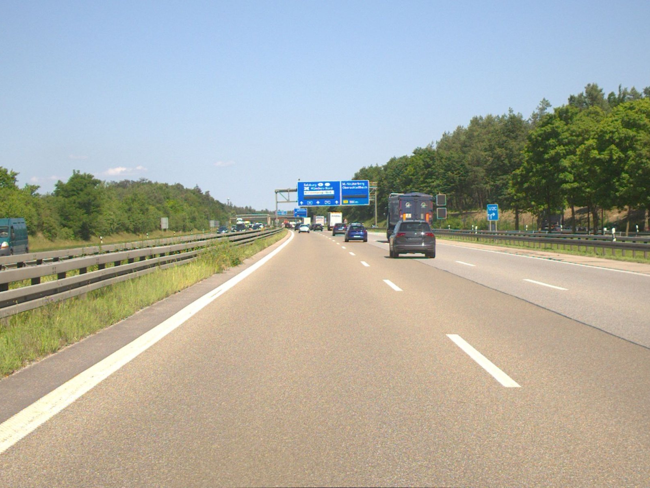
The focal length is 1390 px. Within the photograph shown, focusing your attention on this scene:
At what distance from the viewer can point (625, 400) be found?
11.7 meters

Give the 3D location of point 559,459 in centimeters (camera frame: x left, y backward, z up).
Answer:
(-149, -880, -135)

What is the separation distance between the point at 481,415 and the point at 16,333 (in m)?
6.40

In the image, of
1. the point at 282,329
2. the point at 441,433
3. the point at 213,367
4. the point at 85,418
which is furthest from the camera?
the point at 282,329

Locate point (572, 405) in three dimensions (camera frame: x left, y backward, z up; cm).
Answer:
(-204, -1147, -132)

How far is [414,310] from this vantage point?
75.4ft

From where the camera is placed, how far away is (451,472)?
834 centimetres

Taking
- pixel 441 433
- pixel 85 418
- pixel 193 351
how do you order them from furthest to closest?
1. pixel 193 351
2. pixel 85 418
3. pixel 441 433

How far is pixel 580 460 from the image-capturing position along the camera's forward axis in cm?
881

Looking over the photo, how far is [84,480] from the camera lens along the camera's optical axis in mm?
8065

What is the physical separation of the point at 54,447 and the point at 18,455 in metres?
0.37

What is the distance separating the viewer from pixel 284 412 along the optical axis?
1090 centimetres

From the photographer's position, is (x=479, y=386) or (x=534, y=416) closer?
(x=534, y=416)

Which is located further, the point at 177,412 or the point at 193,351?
the point at 193,351

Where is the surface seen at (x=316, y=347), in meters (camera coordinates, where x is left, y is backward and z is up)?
(0.10, -16.43, -1.21)

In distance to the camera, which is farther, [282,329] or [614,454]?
[282,329]

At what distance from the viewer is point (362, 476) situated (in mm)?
8270

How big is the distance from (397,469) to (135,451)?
5.93ft

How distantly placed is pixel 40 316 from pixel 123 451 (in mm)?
9083

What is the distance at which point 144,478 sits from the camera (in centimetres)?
816

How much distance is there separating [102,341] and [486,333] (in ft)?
16.5

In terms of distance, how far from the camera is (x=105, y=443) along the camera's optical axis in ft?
30.9

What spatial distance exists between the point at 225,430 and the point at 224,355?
539cm
